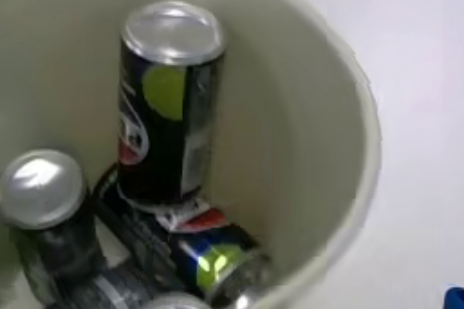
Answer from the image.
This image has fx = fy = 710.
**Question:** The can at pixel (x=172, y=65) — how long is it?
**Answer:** 107 mm

